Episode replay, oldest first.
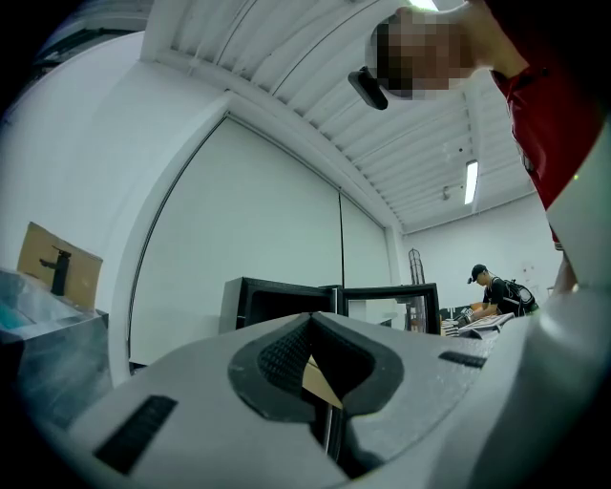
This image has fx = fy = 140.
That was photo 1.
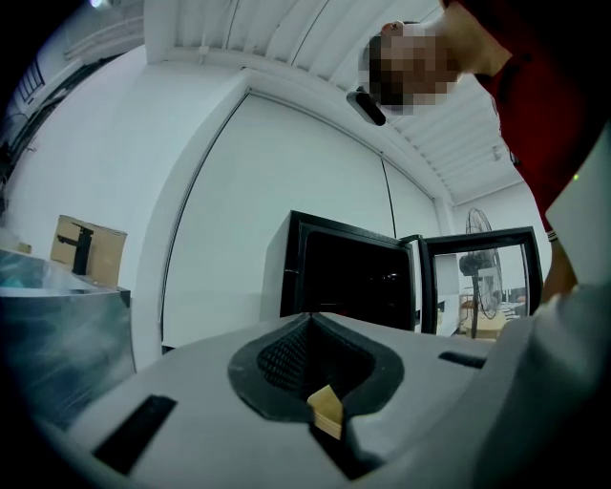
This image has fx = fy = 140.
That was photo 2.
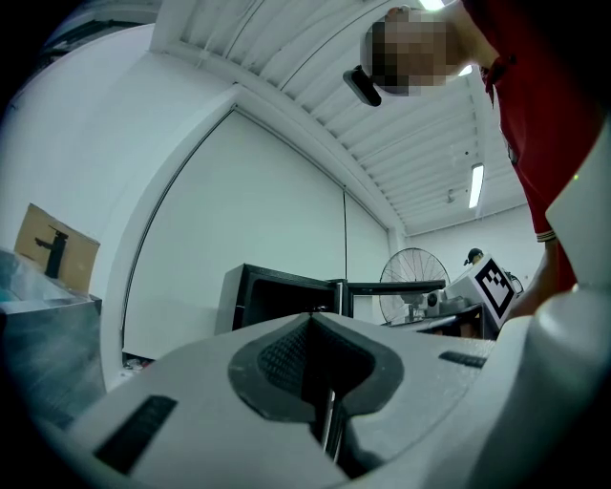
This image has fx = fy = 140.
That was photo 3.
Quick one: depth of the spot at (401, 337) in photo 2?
0.07 m.
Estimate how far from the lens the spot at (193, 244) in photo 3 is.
0.76 m.
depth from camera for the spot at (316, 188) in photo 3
1.78 m.
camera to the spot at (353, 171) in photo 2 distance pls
1.41 m.
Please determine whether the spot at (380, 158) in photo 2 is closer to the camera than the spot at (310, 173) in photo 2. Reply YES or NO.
NO.
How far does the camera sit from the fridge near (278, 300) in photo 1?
0.51 m.
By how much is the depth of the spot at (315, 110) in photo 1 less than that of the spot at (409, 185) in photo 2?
0.64 m.
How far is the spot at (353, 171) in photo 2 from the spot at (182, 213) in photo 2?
1.54 m.
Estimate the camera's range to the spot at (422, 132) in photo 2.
1.53 m.
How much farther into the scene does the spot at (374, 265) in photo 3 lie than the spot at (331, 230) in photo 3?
0.71 m.
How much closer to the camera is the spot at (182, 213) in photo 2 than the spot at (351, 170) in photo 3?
1.41 m.
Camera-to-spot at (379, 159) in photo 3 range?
2.00 m.
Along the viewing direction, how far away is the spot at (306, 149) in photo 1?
1.69 m.
